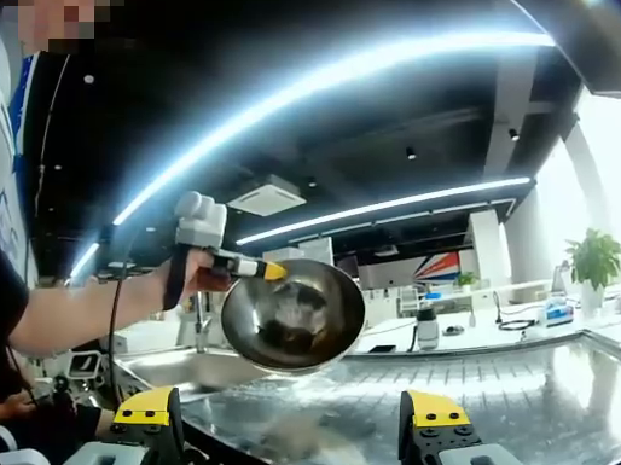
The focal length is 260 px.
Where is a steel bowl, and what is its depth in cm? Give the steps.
Location: (294, 323)
Endpoints: (231, 344), (358, 290)
Size in the image = sqrt((358 - 231)^2 + (344 - 290)^2) = 138 px
Real size: about 20.4 cm
Distance from the camera = focal length * real size / size in the image = 260 * 20.4 / 138 = 38.4 cm
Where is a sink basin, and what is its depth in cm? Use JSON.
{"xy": [199, 373], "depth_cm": 76.8}
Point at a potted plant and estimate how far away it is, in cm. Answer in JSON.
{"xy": [465, 279], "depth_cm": 381.5}
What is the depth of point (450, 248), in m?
4.839
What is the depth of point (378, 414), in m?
0.268
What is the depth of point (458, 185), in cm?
368.2
